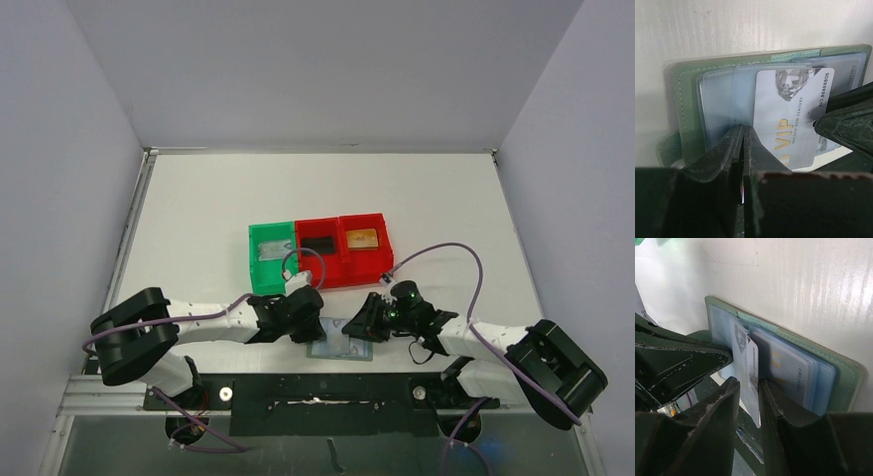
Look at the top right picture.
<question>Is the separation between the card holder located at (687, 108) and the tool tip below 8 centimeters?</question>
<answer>Yes.</answer>
